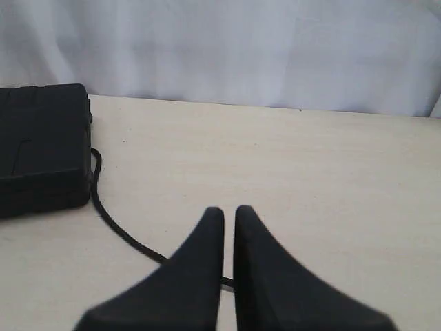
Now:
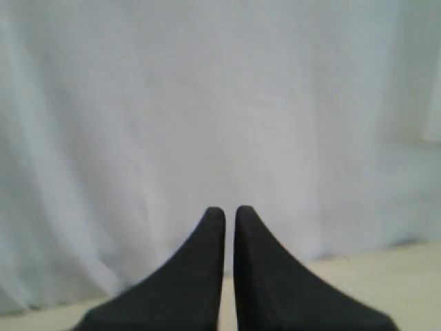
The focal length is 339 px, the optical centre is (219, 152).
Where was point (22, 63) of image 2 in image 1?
out of view
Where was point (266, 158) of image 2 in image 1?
out of view
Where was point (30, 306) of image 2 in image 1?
out of view
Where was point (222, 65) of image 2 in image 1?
out of view
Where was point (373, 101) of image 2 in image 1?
out of view
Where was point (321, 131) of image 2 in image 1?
out of view
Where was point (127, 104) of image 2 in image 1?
out of view
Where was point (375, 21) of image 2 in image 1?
out of view
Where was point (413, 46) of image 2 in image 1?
out of view
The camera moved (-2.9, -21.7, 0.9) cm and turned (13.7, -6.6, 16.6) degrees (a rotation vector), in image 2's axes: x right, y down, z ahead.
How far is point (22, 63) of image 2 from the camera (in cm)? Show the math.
Same point in image 1: out of view, so can't triangulate
Depth by eye ≈ 55.2 cm
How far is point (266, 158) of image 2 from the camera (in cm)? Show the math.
Same point in image 1: out of view, so can't triangulate
Depth by eye ≈ 61.8 cm
